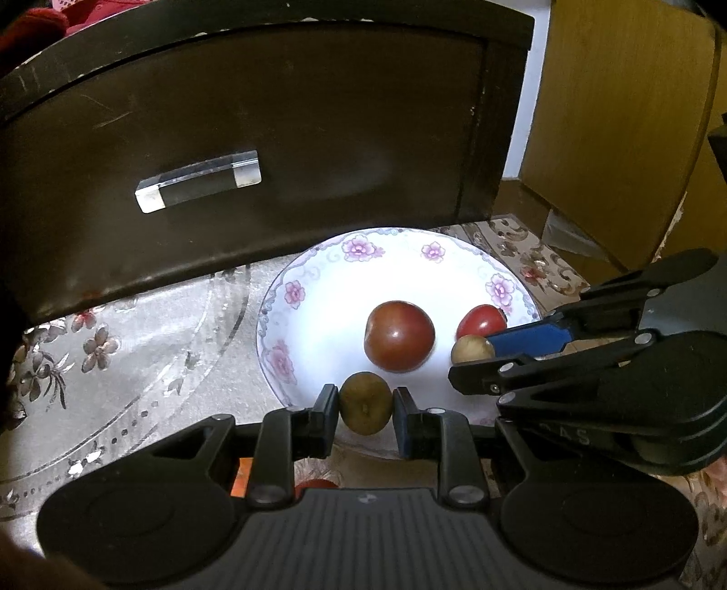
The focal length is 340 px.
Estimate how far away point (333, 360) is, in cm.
21.4
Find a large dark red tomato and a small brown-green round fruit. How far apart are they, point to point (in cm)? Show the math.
Large dark red tomato: at (400, 336), depth ≈ 18.8 cm
Small brown-green round fruit: at (365, 401), depth ≈ 14.1 cm
Difference across the image ≈ 3.2 cm
Depth difference = 18.8 − 14.1 = 4.7 cm
Total distance = √(difference across the image² + depth difference²) = √(3.2² + 4.7²) = 5.7 cm
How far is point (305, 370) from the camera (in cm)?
20.3
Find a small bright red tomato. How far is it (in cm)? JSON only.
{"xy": [480, 319], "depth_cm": 20.4}
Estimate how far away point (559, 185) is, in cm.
68.1
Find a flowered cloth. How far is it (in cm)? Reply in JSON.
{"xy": [113, 341], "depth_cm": 21.9}
